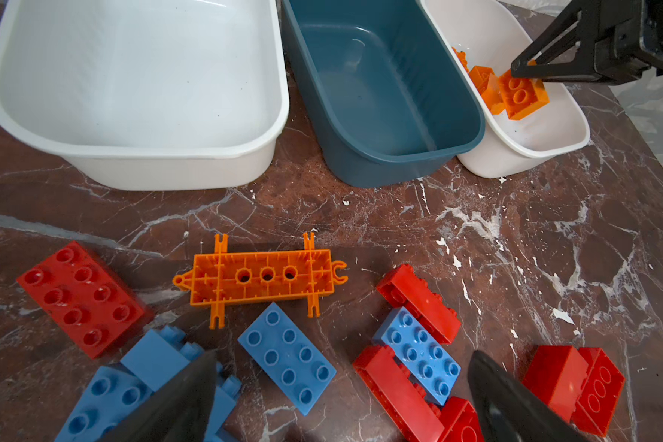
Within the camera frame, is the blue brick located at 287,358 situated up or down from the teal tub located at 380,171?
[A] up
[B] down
[B]
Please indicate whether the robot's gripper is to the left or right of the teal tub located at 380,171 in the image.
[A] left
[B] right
[A]
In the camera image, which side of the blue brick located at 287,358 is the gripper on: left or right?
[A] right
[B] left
[A]
